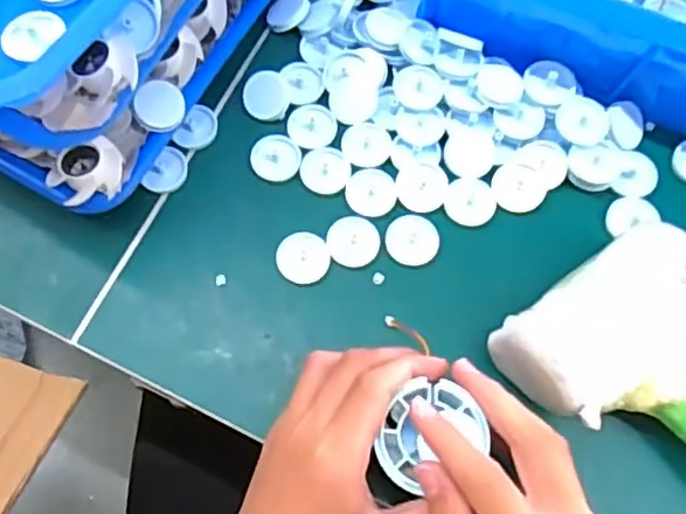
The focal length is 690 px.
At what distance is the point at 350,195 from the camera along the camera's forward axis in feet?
1.400

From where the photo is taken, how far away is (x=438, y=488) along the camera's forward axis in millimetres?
316

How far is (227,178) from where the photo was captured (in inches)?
17.02

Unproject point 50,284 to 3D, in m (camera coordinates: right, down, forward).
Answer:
(-0.175, 0.016, 0.405)

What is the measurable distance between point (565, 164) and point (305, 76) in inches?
6.81

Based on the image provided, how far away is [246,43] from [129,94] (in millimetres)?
120

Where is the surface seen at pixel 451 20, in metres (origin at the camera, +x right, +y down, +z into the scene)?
(0.070, -0.153, 0.451)

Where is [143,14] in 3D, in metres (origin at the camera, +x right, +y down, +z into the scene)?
(-0.107, -0.130, 0.365)

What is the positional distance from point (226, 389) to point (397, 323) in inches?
4.16

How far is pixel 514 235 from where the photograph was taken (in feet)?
1.408

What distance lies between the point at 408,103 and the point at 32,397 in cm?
31.0

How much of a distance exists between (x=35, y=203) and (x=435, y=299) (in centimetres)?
25.4

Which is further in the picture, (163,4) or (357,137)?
(357,137)

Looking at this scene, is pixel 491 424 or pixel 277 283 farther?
pixel 277 283

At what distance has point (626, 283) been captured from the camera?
365 mm

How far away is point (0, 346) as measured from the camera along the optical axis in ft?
3.530

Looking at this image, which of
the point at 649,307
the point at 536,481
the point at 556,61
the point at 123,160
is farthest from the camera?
the point at 556,61

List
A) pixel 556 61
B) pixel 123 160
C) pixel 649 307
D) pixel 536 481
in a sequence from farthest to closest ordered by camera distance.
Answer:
pixel 556 61 > pixel 123 160 > pixel 649 307 > pixel 536 481

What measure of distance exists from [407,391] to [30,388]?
262 millimetres

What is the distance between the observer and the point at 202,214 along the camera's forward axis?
42.6cm

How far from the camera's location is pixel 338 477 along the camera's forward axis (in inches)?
12.36

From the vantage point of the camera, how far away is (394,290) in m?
0.416
